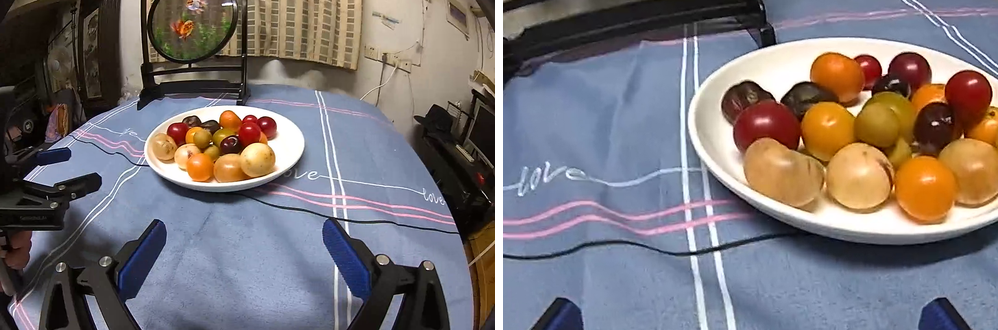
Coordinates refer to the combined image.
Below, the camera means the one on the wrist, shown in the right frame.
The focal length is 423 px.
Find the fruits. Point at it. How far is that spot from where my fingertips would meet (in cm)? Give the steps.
Where the fingertips would meet: at (748, 290), depth ≈ 13.1 cm
Fruits: at (886, 129), depth ≈ 23.8 cm
Forward = object depth − fingertip depth = 23.8 − 13.1 = 10.7 cm
Right of the fingertips ≈ 8.1 cm
Down from the fingertips ≈ -6.5 cm
Total distance = √(forward² + right² + down²) = √(10.7² + 8.1² + (-6.5)²) = 14.9 cm
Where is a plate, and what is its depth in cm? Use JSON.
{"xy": [712, 150], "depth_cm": 26.5}
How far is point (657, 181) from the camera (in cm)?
28.4
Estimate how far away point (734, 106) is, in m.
0.31
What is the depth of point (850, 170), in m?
0.23
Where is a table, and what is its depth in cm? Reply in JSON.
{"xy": [612, 278], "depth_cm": 21.9}
